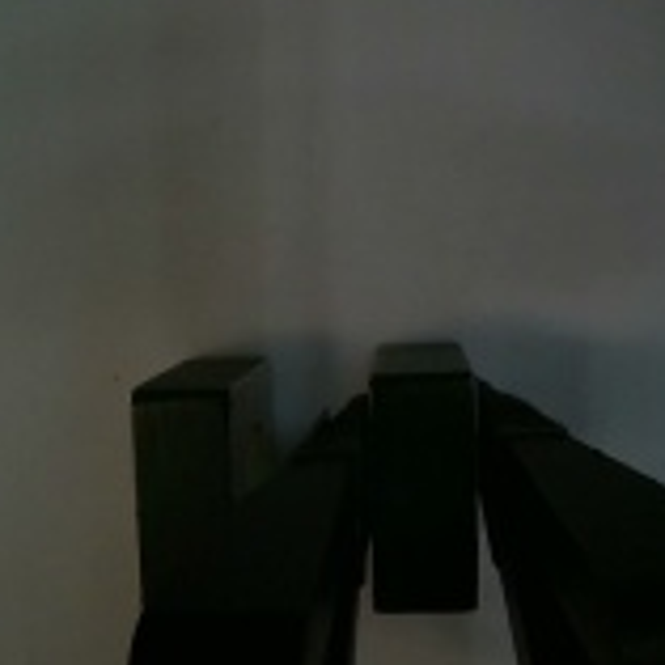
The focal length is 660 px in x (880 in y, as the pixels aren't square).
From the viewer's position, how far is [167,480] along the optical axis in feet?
0.449

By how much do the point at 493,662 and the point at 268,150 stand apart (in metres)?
0.113

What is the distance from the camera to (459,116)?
15.8 centimetres

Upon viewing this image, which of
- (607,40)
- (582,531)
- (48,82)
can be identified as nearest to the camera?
(582,531)

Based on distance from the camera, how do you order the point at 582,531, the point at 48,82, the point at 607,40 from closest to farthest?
the point at 582,531
the point at 607,40
the point at 48,82

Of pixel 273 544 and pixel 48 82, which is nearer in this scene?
pixel 273 544

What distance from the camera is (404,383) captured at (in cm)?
12.6

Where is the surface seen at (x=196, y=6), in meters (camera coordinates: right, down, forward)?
(-0.033, -0.060, 0.166)

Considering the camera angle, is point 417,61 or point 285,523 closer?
point 285,523

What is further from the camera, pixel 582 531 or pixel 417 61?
pixel 417 61

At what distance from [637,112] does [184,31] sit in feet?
0.363

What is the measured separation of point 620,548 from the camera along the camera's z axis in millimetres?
78

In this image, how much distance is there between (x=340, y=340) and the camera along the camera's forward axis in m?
0.167

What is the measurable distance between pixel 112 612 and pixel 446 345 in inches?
4.10

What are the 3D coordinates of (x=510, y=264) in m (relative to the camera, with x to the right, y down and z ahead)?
(0.044, -0.012, 0.159)

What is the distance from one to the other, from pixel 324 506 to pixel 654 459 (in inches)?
4.00

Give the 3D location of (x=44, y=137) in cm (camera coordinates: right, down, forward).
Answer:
(-7.2, -3.7, 17.4)

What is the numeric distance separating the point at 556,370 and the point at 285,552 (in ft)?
0.318

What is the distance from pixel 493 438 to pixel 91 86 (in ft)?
0.392

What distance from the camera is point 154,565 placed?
0.138 m

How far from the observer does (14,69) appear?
173 millimetres

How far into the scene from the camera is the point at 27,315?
0.178 metres

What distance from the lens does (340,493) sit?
10.1 centimetres
